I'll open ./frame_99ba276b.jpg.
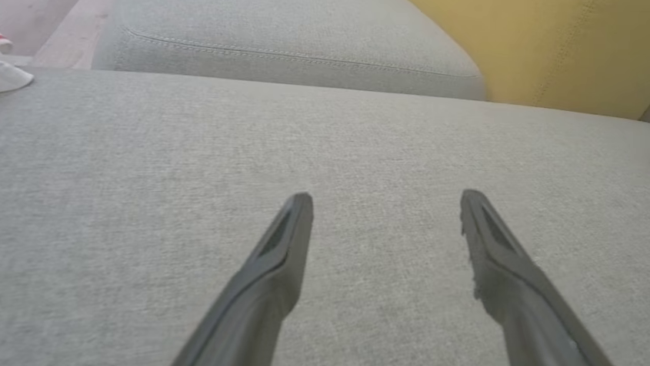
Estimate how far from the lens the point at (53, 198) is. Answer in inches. 7.2 inches
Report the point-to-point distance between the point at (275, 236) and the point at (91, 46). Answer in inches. 49.2 inches
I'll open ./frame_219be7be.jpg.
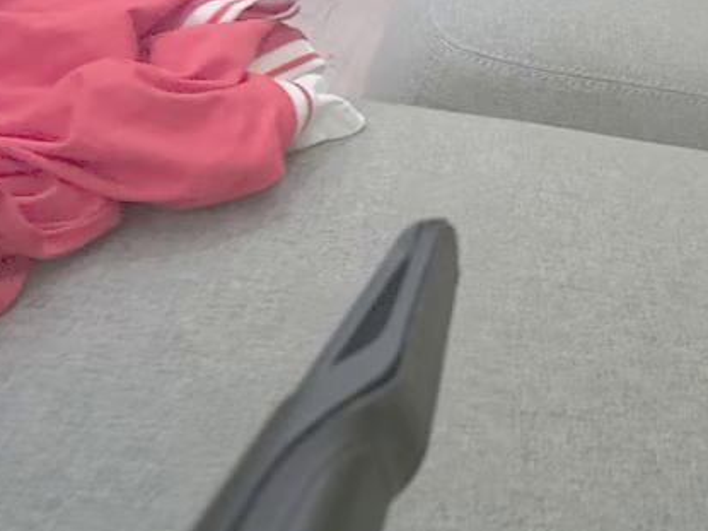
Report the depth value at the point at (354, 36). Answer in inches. 53.5 inches
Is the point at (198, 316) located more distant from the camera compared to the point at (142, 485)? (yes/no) yes
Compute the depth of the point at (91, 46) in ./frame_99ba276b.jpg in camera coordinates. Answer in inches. 43.4 inches
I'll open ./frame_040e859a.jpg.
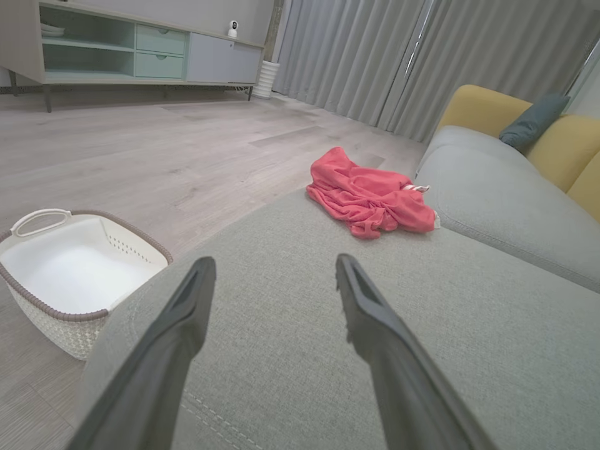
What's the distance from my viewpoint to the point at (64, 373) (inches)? 19.5 inches
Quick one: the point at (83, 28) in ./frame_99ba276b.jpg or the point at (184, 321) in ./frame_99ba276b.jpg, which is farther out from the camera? the point at (83, 28) in ./frame_99ba276b.jpg
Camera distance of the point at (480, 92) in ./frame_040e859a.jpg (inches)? 103.3 inches
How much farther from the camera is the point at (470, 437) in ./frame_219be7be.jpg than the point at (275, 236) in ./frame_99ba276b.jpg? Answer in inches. 6.4 inches
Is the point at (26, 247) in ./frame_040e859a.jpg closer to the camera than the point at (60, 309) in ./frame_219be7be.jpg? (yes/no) no
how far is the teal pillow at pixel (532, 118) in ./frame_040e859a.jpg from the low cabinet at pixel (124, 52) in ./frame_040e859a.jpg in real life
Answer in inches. 106.2 inches
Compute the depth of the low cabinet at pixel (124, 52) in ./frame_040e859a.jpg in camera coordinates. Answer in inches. 69.9 inches
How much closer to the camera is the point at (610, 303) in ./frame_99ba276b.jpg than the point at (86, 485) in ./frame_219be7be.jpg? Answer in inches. 2.7 inches
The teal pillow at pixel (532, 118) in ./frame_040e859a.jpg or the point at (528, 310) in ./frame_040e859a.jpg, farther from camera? the teal pillow at pixel (532, 118) in ./frame_040e859a.jpg
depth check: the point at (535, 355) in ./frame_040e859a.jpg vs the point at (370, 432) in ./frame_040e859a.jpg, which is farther the point at (535, 355) in ./frame_040e859a.jpg
